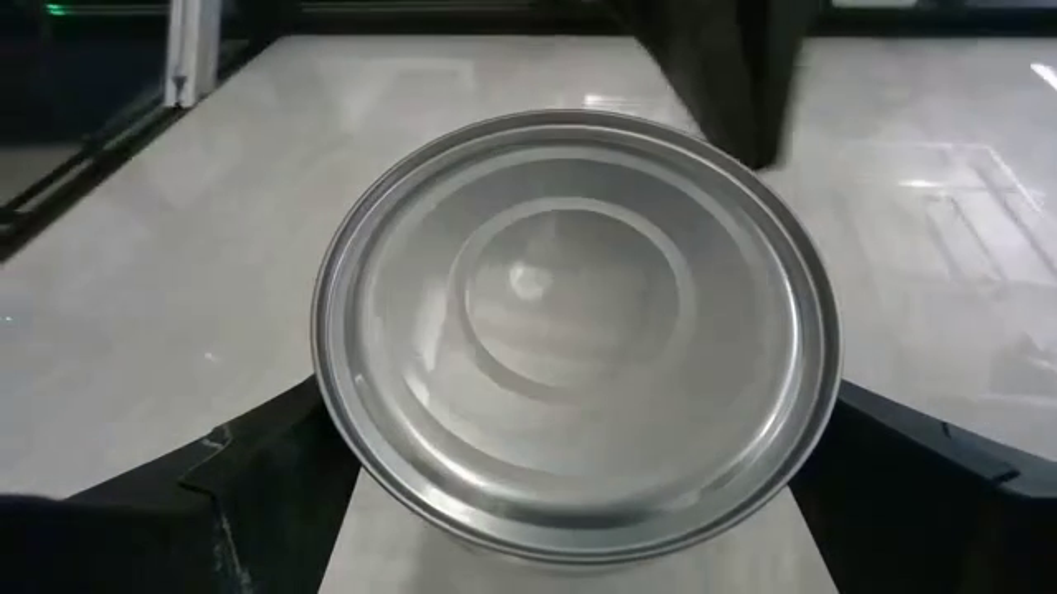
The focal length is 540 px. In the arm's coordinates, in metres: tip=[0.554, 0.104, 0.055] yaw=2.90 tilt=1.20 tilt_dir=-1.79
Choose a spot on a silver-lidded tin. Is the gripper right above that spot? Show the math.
Silver-lidded tin: pixel (570, 332)
Going straight down, the gripper lands at: (577, 387)
Offset right in the picture ≈ -0.002 m
Offset up in the picture ≈ -0.006 m (as if seen from straight overhead; perspective puts the point's pixel above the landing spot)
Picture right, in the arm's axes = (cos(yaw), sin(yaw)) = (cos(2.90), sin(2.90)) = (-0.971, 0.239)
Picture up, in the arm's axes = (-sin(yaw), cos(yaw)) = (-0.239, -0.971)
Move = offset right · picture right + offset up · picture up = -0.002 · (-0.971, 0.239) + (-0.006) · (-0.239, -0.971) = (0.003, 0.005) m
Goal = tip + move = (0.554, 0.104) + (0.003, 0.005) = (0.557, 0.109) m
Distance to move = √(0.003² + 0.005²) = 0.006 m
Lined up (within 0.02 m)? 0.006 < 0.02, so yes
